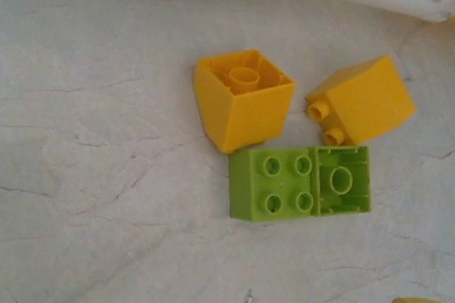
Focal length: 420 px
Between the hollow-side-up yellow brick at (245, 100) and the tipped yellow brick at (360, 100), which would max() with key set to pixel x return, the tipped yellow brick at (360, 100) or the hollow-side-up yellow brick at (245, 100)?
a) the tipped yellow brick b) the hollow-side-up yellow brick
a
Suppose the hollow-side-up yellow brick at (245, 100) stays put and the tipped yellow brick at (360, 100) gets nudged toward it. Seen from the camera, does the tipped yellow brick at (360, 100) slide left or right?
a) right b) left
b
